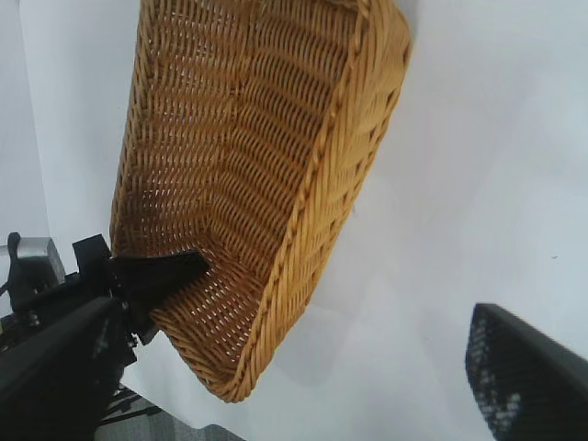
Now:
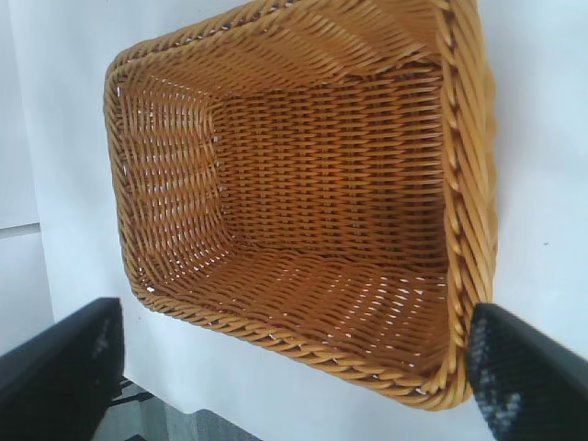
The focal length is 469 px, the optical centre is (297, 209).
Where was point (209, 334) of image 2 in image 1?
hidden
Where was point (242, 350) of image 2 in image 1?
hidden
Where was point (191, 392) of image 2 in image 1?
[199, 405]
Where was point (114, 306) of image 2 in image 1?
on the gripper
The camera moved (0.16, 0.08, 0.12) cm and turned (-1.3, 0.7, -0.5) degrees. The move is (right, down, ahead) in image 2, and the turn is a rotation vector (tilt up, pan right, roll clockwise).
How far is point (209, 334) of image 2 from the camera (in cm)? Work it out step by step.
In image 1: hidden, so can't triangulate
Depth by eye ≈ 44.9 cm
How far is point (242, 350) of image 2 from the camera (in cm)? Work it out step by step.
In image 1: hidden, so can't triangulate
Depth by eye ≈ 42.1 cm
